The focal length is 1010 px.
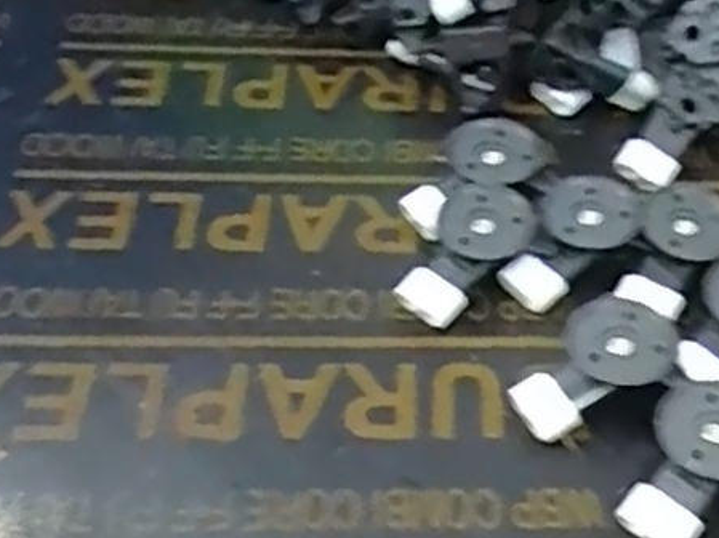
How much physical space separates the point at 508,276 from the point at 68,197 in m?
0.211

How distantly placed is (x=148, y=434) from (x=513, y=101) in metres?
0.257

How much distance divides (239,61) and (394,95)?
0.285 feet

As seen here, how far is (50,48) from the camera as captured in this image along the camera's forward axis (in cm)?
55.8

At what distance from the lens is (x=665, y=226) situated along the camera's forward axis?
0.437 meters

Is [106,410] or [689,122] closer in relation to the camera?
[106,410]

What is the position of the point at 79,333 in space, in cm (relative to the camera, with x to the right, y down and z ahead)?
(-11.8, 2.7, 44.6)

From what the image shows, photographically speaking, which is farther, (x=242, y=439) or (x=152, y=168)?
(x=152, y=168)

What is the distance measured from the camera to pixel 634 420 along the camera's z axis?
409 mm

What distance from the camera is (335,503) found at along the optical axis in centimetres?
39.0

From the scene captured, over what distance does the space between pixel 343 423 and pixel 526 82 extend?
218mm

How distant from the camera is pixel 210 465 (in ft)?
1.323

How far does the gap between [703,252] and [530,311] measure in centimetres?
8.1

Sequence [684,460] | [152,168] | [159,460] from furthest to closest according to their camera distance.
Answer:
[152,168], [159,460], [684,460]

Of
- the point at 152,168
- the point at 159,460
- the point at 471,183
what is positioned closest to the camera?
the point at 159,460

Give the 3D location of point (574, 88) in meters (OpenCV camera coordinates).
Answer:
(0.111, -0.094, 0.516)

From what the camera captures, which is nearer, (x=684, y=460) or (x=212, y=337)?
(x=684, y=460)

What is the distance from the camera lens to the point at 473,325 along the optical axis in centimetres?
44.8

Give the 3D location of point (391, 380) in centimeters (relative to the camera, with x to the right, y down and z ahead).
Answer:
(1.4, 4.7, 42.7)

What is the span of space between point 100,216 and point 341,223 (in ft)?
0.366

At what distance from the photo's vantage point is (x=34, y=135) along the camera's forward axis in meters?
0.521

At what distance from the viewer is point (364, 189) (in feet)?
1.636

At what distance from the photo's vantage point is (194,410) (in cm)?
41.9
